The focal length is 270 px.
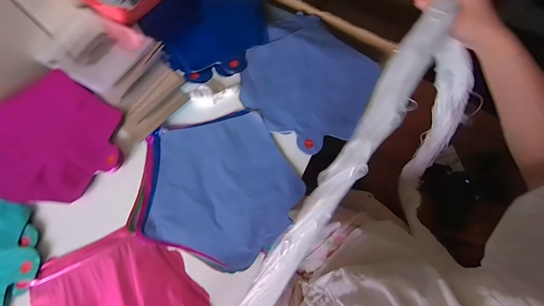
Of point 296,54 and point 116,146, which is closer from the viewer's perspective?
point 116,146

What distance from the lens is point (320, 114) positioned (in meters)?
0.463

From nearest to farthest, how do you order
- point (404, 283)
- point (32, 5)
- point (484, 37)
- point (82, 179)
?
point (404, 283), point (484, 37), point (82, 179), point (32, 5)

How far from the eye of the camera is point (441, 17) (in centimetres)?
32.5

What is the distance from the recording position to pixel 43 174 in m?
0.431

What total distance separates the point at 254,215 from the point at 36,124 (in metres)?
0.406

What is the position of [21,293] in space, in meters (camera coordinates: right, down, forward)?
(-0.351, 0.196, 0.377)

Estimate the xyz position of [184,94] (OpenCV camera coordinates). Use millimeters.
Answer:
(-154, -103, 475)

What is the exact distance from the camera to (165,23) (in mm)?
545

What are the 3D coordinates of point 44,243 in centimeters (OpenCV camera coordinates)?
(-33.9, 13.4, 40.1)

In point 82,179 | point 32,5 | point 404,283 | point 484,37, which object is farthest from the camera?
point 32,5

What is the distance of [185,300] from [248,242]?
0.116 meters

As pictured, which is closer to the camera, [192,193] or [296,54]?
[192,193]

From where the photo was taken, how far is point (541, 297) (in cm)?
19.5

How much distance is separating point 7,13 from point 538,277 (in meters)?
0.768

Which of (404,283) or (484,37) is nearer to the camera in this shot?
(404,283)

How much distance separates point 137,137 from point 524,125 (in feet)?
1.889

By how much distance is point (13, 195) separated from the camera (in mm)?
412

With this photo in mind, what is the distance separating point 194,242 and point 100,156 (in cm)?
22.4

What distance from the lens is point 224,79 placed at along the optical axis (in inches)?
18.86

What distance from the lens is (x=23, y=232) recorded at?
399 mm

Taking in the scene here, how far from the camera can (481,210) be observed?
77.4 cm

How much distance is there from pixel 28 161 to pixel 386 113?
0.546 m
